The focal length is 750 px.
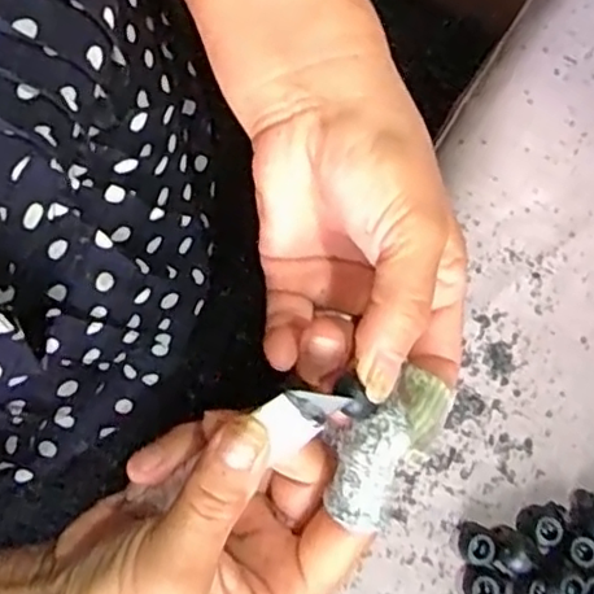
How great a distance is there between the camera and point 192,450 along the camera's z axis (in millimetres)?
271

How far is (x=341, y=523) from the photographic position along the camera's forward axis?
10.02 inches

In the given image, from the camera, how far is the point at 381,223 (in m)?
0.246

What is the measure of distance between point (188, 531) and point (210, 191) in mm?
194

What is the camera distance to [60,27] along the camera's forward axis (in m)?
0.219

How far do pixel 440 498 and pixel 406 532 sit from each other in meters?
0.020

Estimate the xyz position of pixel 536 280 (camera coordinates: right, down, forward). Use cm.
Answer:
(10.8, -0.7, 33.5)

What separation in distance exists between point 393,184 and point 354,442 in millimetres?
87

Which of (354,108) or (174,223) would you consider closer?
(354,108)

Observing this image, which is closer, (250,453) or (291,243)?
(250,453)

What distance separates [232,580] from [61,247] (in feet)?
0.452

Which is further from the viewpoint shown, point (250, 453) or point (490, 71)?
point (490, 71)

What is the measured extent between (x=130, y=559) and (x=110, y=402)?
126 mm

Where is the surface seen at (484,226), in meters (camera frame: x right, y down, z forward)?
(0.086, -0.032, 0.338)

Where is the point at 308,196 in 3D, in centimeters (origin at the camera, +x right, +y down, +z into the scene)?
(0.4, -3.7, 27.1)

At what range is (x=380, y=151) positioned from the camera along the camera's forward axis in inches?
9.65

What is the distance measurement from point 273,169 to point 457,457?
6.06 inches

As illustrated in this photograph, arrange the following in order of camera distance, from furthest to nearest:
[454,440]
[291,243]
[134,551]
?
[454,440]
[291,243]
[134,551]

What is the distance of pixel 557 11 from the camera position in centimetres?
34.5

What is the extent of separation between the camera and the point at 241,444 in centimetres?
24.5

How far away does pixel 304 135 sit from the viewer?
0.843 feet

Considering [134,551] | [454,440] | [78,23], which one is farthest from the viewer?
[454,440]

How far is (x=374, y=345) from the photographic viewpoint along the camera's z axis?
24.2 centimetres
